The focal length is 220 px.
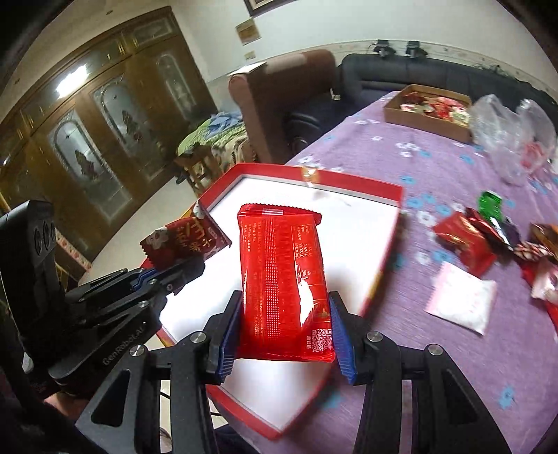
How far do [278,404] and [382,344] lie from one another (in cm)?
11.8

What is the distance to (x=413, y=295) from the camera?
6.51 inches

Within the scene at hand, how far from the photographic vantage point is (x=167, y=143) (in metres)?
2.445

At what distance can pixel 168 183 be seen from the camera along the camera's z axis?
2.544m

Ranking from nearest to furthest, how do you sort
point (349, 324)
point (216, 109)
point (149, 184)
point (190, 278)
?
point (349, 324) < point (190, 278) < point (149, 184) < point (216, 109)

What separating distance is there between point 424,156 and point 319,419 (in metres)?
0.380

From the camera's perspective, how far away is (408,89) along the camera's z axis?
446 millimetres

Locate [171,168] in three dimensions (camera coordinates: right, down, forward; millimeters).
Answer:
(-1607, -1014, 2634)

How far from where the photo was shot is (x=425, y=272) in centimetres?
17.5

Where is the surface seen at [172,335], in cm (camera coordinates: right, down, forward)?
(-12.2, 10.4, 19.5)

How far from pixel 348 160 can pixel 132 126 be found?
2.947 metres

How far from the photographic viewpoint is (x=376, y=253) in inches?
7.73

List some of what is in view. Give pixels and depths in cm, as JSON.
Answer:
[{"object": "purple flowered tablecloth", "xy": [436, 164], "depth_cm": 26.4}, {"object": "small packet", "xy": [185, 241], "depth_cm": 15.8}, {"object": "long bright red snack pack", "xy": [284, 279], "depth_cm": 11.3}, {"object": "white sachet", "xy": [460, 300], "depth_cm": 13.4}]

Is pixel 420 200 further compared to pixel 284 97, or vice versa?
pixel 284 97

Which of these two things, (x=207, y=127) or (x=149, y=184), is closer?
(x=207, y=127)

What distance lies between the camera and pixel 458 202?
210 mm

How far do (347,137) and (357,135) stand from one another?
0.020 meters

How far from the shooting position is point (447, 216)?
0.668ft
